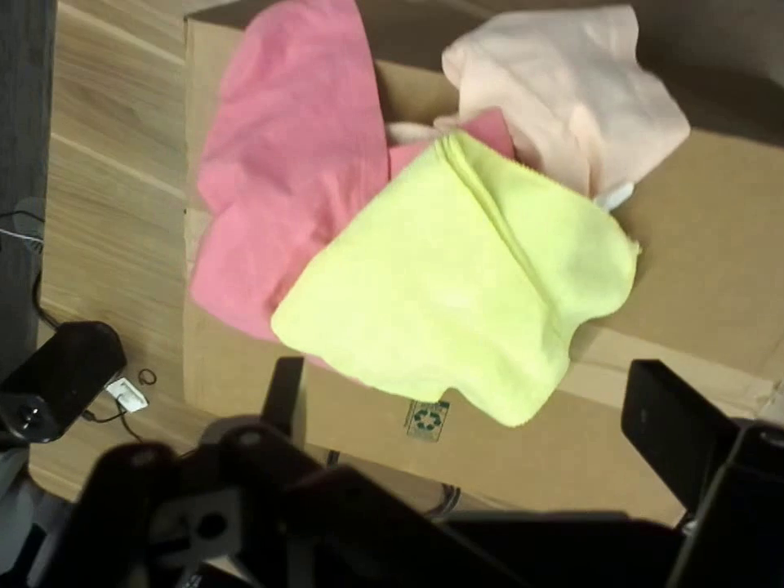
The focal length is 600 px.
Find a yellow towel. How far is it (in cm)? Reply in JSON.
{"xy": [444, 299], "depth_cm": 35.9}
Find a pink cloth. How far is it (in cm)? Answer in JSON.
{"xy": [296, 170], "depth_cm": 36.1}
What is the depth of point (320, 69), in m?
0.376
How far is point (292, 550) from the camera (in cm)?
9.5
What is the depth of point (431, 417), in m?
0.524
